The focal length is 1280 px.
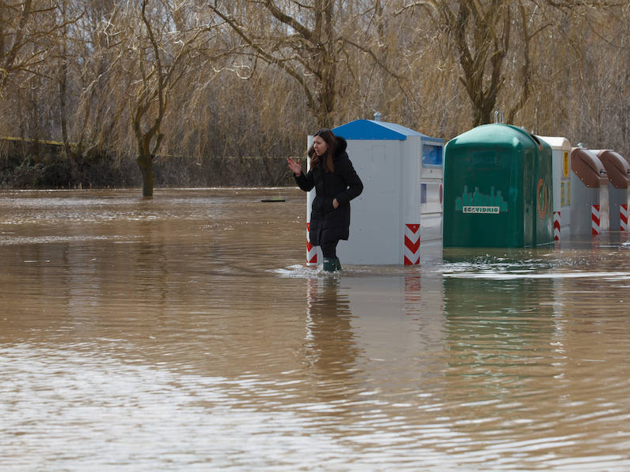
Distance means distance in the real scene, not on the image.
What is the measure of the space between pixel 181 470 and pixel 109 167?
1965 inches

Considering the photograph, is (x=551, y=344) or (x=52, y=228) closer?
(x=551, y=344)

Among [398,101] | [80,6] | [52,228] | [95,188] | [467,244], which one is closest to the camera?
[467,244]

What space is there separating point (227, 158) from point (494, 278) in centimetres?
4134

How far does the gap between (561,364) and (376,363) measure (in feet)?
3.55

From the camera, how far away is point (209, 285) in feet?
41.0

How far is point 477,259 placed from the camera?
15.5 meters

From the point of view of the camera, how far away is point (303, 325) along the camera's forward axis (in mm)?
9399

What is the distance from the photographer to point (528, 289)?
11.9 m

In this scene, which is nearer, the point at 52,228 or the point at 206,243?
the point at 206,243

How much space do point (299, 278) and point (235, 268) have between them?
158 cm

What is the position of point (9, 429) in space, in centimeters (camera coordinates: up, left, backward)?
(-89, 140, -590)

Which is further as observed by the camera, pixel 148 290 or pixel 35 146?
pixel 35 146

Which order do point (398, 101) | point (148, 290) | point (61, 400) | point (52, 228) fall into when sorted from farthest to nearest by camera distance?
point (398, 101) > point (52, 228) > point (148, 290) > point (61, 400)

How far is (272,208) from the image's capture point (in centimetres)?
3404

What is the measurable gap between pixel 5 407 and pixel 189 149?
45.9 meters

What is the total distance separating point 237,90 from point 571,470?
97.8 feet

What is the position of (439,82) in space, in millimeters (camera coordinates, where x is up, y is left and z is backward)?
(3064, -2481, -25654)

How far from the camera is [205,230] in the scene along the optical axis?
2302 cm

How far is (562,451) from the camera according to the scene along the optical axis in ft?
17.4

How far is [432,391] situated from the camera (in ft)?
21.8

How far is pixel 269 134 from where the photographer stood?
45.4m

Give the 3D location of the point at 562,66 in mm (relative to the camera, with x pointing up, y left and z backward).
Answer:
(3647, -5323, -27540)
